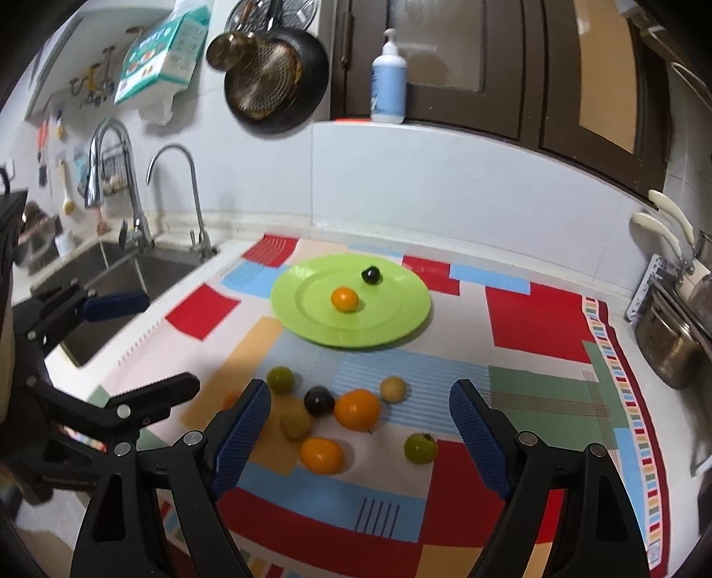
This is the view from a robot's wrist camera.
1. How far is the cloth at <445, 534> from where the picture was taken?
0.148 m
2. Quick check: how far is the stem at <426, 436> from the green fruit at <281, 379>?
0.141 m
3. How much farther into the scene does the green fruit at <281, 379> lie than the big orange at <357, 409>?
0.033 m
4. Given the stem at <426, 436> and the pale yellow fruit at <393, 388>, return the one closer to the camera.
The stem
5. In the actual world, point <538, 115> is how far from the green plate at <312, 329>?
0.534 m
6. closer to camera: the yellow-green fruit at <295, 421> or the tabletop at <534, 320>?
The yellow-green fruit
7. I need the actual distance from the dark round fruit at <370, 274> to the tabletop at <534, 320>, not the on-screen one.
0.271 m
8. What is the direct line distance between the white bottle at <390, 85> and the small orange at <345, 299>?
0.358 m
